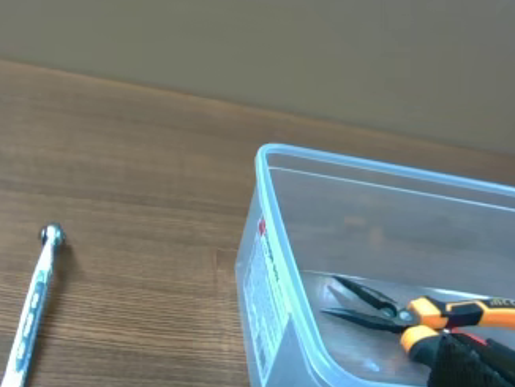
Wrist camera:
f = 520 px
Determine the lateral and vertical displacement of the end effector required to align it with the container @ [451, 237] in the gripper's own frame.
Right by 7.4 in, down by 5.3 in.
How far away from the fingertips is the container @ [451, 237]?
Approximately 13.4 in.
